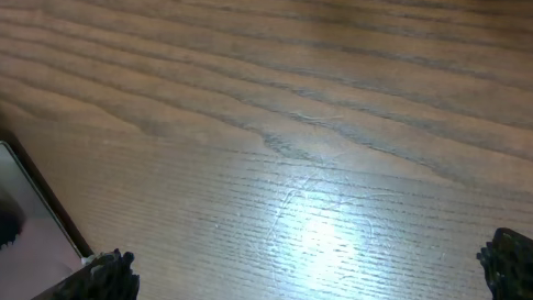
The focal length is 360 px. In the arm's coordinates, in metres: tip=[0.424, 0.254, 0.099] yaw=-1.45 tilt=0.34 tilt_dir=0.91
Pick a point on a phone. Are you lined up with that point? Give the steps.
Phone: at (19, 248)
Spot straight below the gripper: (343, 170)
Gap right in the image ≈ -0.229 m
Gap up in the image ≈ -0.073 m
Image right, in the arm's axes = (cos(yaw), sin(yaw)) = (cos(-1.45), sin(-1.45)) = (0.121, -0.993)
Image up, in the arm's axes = (-sin(yaw), cos(yaw)) = (0.993, 0.121)
Move = gap right × image right + gap up × image up = -0.229 × (0.121, -0.993) + (-0.073) × (0.993, 0.121) = (-0.100, 0.219) m
New position = tip + move = (0.424, 0.254) + (-0.100, 0.219) = (0.324, 0.473) m
Length of the move = √((-0.100)² + 0.219²) = 0.241 m
Lined up (within 0.02 m)? 0.241 ≥ 0.02, so no
